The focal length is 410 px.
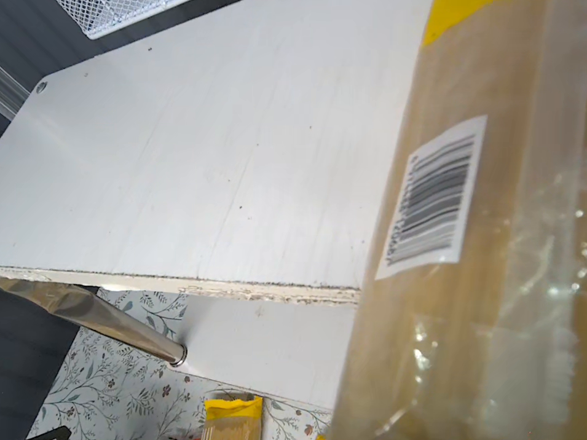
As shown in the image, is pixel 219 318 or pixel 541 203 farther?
pixel 219 318

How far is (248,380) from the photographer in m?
0.467

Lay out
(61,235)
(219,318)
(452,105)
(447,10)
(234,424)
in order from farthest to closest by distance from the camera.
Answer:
(219,318) > (234,424) > (61,235) > (447,10) > (452,105)

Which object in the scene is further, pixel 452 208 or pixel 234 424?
pixel 234 424

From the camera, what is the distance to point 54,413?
0.702 meters

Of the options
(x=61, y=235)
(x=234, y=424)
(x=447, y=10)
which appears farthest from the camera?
(x=234, y=424)

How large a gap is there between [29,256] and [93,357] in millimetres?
553

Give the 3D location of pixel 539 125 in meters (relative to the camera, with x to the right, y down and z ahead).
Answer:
(0.055, -0.019, 0.092)

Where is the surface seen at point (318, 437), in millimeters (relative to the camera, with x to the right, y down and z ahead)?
(28, 235, 452)

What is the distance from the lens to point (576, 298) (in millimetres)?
71

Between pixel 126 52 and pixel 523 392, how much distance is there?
0.374 metres

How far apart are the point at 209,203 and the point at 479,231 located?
13.7 cm

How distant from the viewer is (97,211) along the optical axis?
246mm

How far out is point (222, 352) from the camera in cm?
50.9

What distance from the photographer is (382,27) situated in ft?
0.667

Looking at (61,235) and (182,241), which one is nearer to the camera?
(182,241)

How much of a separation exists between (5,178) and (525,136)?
1.256 feet

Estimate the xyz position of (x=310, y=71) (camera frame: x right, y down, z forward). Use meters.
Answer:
(0.009, -0.067, 0.213)

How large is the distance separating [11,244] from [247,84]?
185 mm

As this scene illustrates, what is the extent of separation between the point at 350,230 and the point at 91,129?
0.795 feet

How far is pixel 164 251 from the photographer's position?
0.194 meters

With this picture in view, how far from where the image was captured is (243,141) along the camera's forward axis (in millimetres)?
210

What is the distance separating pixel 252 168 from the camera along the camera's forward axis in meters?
0.194
